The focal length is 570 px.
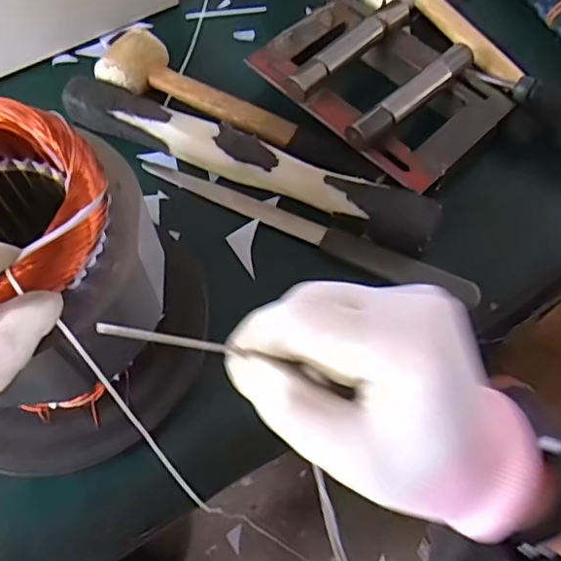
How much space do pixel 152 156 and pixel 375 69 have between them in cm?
22.2

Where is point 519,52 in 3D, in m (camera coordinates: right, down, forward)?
(0.226, -0.215, 0.537)

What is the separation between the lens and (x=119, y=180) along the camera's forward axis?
12.27 inches

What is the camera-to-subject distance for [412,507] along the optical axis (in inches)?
8.97

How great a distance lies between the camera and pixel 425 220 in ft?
1.382

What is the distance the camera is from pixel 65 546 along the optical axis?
34.8 centimetres

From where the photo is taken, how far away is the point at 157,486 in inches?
14.21

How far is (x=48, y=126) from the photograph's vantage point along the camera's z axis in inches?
11.32

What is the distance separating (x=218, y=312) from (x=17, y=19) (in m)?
0.322

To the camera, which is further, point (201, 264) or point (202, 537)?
point (202, 537)

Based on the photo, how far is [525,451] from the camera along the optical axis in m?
0.236

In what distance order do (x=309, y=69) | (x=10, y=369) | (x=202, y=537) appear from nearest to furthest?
(x=10, y=369), (x=309, y=69), (x=202, y=537)

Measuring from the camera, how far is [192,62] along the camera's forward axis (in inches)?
20.66

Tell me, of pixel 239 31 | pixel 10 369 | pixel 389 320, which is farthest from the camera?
pixel 239 31

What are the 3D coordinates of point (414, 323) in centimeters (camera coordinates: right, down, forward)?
(4.7, 1.5, 20.3)

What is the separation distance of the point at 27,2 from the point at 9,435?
1.194ft

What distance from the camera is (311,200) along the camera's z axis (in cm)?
43.6

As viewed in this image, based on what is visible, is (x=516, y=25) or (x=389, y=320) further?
(x=516, y=25)

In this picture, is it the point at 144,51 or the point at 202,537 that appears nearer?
the point at 144,51

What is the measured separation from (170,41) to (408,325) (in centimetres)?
44.6

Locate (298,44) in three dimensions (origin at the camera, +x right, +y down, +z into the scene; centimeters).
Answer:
(1.5, -20.9, 49.7)

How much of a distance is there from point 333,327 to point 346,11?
1.358 ft

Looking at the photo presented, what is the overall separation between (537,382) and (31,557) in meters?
0.924
